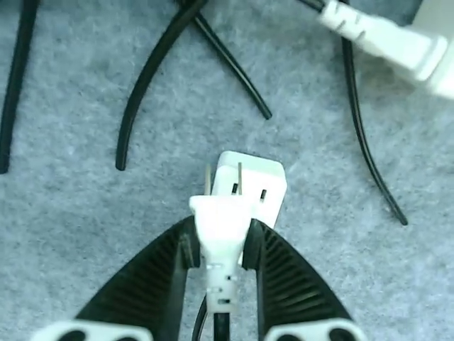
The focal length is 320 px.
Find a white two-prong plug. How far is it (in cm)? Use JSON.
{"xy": [218, 212], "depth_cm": 12.0}
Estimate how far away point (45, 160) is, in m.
0.142
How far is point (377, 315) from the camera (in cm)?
19.0
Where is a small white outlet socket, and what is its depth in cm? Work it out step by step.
Position in the image: (256, 179)
Endpoints: (215, 175), (283, 197)
Span in pixels = √((283 - 215)² + (197 - 175)²) = 71 px
Physical span ≈ 3.0 cm
Depth = focal length × physical span / span in pixels = 320 × 3.0 / 71 = 13.5 cm
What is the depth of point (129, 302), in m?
0.085
